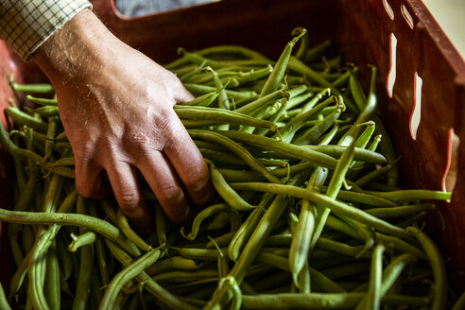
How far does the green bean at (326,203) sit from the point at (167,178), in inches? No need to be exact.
5

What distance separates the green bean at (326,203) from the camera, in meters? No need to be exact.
0.48

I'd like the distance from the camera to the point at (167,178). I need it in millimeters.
508

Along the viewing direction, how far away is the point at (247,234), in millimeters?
495

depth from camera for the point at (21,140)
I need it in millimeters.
633

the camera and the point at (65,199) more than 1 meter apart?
Nope

